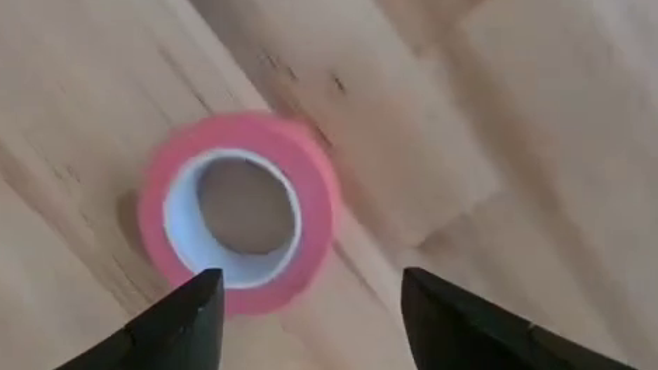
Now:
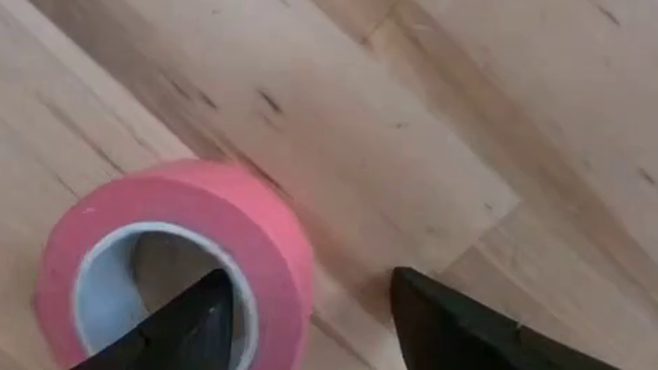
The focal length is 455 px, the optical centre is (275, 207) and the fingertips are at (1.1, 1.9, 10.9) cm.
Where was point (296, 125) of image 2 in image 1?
[355, 103]
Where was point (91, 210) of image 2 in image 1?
[188, 137]
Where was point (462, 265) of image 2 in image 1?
[455, 224]
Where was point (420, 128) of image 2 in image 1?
[444, 121]
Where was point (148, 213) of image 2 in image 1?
[233, 144]
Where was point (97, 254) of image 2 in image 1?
[188, 170]
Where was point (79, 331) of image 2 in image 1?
[166, 232]
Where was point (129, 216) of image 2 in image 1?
[218, 144]
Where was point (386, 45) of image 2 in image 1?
[433, 58]
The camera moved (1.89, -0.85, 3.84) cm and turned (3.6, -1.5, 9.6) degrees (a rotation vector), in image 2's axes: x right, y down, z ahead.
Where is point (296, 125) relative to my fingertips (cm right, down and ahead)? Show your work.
In image 1: (355, 103)
Lens distortion: small
Without the rotation = (355, 103) rotated by (-3.6, 1.5, -9.6) degrees = (350, 119)
Shift in x = 350 - 296 = 54 px
Pixels from centre = 350 - 275 = 75 px
Depth = (focal length * move right - pixels from centre * move ahead) / shift = (455 * 1.89 - 75 * 3.84) / 54 = (859.95 - 288) / 54 = 571.95 / 54 = 10.6 cm
Right of the camera = (x - centre x) * depth / focal length = (296 - 275) * 10.6 / 455 = 0.5 cm
Down from the camera = (y - centre y) * depth / focal length = (125 - 207) * 10.6 / 455 = -1.9 cm
From the fingertips = (right, down, depth) - fingertips = (0.5, -1.9, 10.6) - (1.1, 1.9, 10.9) = (-0.6, -3.8, -0.3) cm
Between the fingers? no
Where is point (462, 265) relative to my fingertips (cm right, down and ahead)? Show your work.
In image 1: (455, 224)
Lens distortion: small
Without the rotation = (455, 224) rotated by (-3.6, 1.5, -9.6) degrees = (472, 221)
Shift in y = 221 - 265 = -44 px
Pixels from centre = 221 - 207 = 14 px
Depth = (focal length * move down - pixels from centre * move ahead) / shift = (455 * (-0.85) - 14 * 3.84) / (-44) = (-386.75 - 53.76) / (-44) = -440.51 / (-44) = 10.0 cm
Right of the camera = (x - centre x) * depth / focal length = (462 - 275) * 10.0 / 455 = 4.1 cm
Down from the camera = (y - centre y) * depth / focal length = (265 - 207) * 10.0 / 455 = 1.3 cm
From the fingertips = (right, down, depth) - fingertips = (4.1, 1.3, 10.0) - (1.1, 1.9, 10.9) = (3.0, -0.6, -0.9) cm
Between the fingers? maybe
